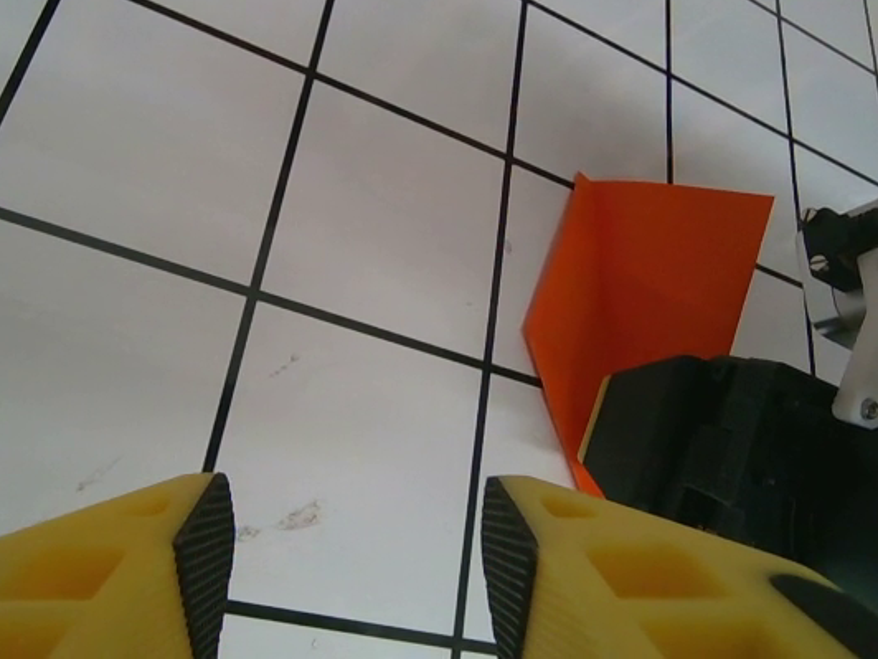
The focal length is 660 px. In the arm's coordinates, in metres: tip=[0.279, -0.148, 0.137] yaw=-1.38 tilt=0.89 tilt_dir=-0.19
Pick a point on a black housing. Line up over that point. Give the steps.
Black housing: at (731, 436)
Where the gripper would land: (183, 502)
Gap right in the picture ≈ 0.135 m
Gap up in the picture ≈ 0.018 m
Picture right, in the arm's axes = (cos(yaw), sin(yaw)) = (cos(-1.38), sin(-1.38)) = (0.190, -0.982)
Picture up, in the arm's axes = (-sin(yaw), cos(yaw)) = (0.982, 0.190)
Move = gap right * picture right + gap up * picture up = 0.135 * (0.190, -0.982) + 0.018 * (0.982, 0.190) = (0.043, -0.129) m
Goal = tip + move = (0.279, -0.148) + (0.043, -0.129) = (0.322, -0.277) m
Distance to move = sqrt(0.043^2 + (-0.129)^2) = 0.136 m
Lined up before moving (within 0.02 m)? 0.136 >= 0.02, so no
